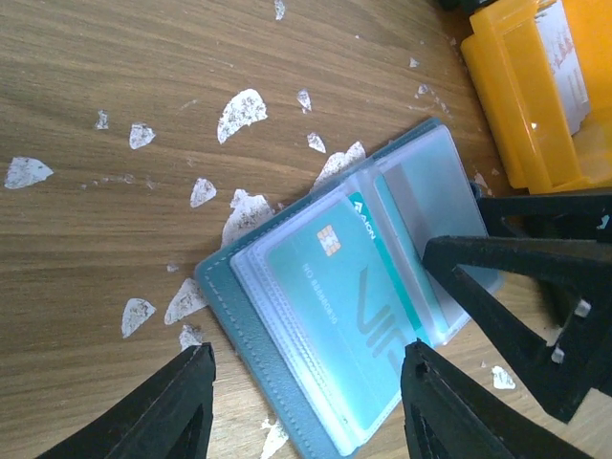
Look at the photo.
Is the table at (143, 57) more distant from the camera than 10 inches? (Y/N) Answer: N
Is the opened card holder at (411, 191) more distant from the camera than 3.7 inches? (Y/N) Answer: Y
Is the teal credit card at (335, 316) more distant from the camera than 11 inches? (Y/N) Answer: N
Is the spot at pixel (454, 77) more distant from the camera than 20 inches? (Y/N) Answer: N
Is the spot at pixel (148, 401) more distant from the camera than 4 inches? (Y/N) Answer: N
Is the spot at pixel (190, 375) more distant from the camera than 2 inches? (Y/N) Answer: Y
